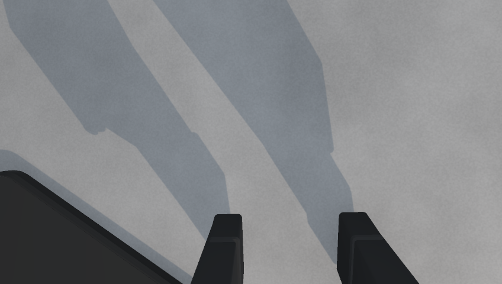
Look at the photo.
Is the spot at pixel (104, 238) left or right of the gripper, and by how much (cm)? Round it. Just the number. Use signs: + is right.
-7

How far apart sideways are the gripper tips and the spot at pixel (485, 63), and in what direction (cm)? Round it. Just the number. Positive means right.
+7

For the fingers to point straight at the spot at pixel (340, 152), how much horizontal and vertical travel is needed (cm)? Round it. Just the number. Use signs: + is right and down.
[+2, -3]

